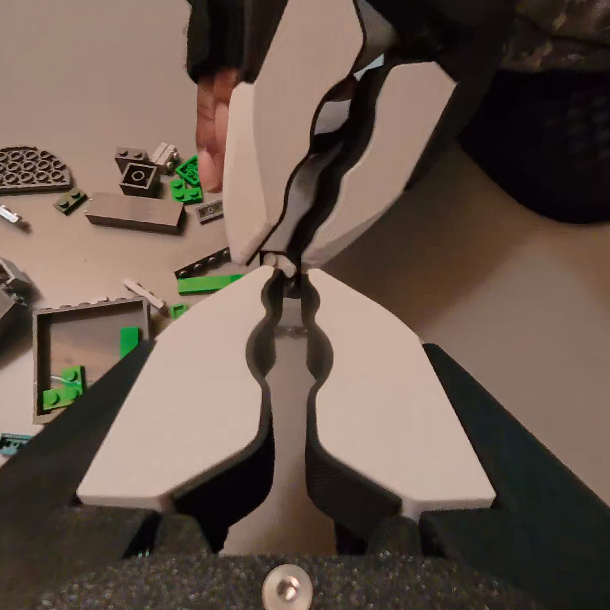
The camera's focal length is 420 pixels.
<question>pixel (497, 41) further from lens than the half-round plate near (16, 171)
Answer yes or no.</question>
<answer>No.</answer>
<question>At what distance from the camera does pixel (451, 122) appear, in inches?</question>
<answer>That's 6.0in.</answer>
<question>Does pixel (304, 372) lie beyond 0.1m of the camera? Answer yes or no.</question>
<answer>Yes.</answer>
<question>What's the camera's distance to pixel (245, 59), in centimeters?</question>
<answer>Looks like 11.9cm.</answer>
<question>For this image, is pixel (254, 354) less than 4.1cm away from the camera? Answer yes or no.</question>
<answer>No.</answer>
